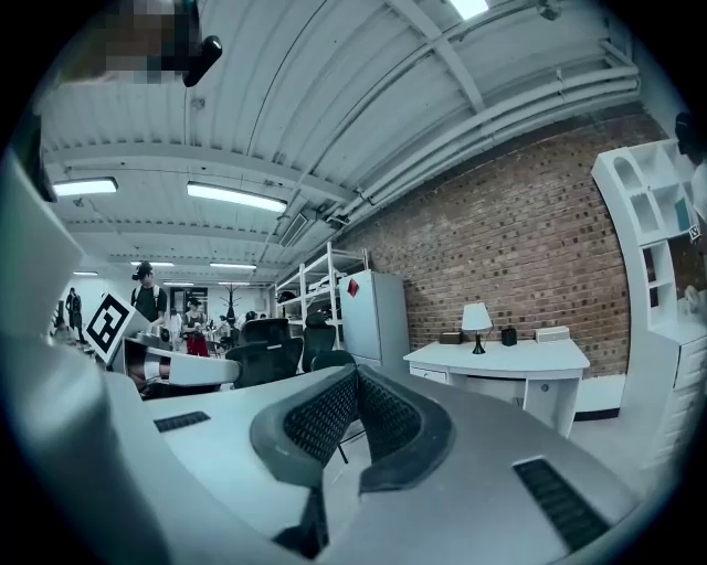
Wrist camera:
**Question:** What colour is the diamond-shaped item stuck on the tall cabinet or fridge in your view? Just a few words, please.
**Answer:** Red.

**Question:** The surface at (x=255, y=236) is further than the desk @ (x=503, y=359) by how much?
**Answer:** 7.4 feet.

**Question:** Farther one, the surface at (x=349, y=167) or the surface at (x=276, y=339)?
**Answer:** The surface at (x=349, y=167).

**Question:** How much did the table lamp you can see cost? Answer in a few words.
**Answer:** Can't tell from the photo.

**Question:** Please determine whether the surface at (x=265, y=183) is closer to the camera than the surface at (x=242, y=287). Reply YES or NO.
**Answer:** YES.

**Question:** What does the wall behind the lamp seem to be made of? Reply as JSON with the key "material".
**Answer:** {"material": "brick"}

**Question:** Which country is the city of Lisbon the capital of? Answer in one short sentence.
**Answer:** Lisbon is the capital of Portugal.

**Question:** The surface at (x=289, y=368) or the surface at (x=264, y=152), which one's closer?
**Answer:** The surface at (x=289, y=368).

